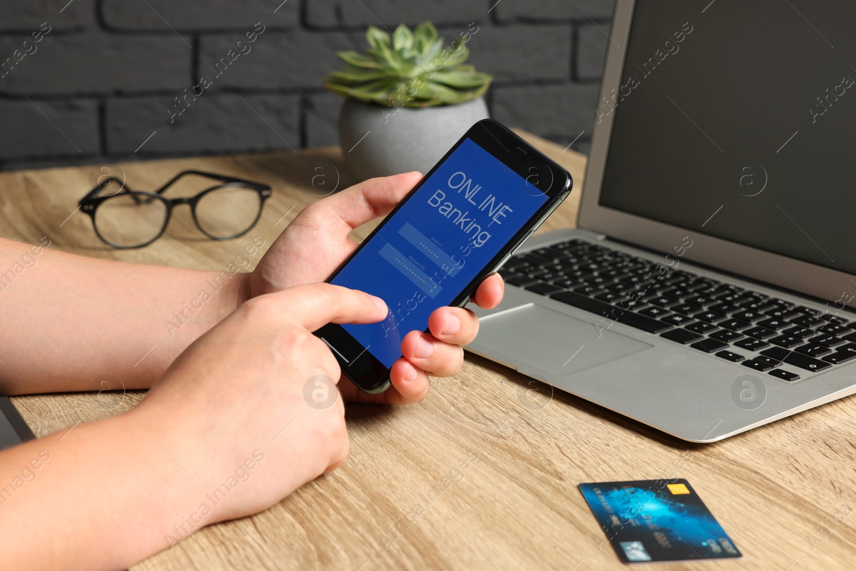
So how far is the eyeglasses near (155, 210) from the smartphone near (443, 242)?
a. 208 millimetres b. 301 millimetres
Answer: b. 301 millimetres
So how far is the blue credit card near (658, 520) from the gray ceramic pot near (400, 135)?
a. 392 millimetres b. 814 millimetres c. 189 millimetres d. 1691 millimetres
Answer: a. 392 millimetres
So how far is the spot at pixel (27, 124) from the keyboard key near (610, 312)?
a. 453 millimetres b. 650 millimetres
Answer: b. 650 millimetres
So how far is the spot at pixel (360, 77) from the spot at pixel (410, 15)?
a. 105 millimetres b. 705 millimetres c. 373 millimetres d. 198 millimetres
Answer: c. 373 millimetres
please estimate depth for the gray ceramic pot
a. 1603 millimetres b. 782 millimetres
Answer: b. 782 millimetres
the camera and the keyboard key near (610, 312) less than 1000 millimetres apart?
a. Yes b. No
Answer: a. Yes
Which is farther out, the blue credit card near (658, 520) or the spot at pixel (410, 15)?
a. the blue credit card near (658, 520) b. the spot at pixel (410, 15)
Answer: b. the spot at pixel (410, 15)
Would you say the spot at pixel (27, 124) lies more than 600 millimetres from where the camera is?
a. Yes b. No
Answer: a. Yes
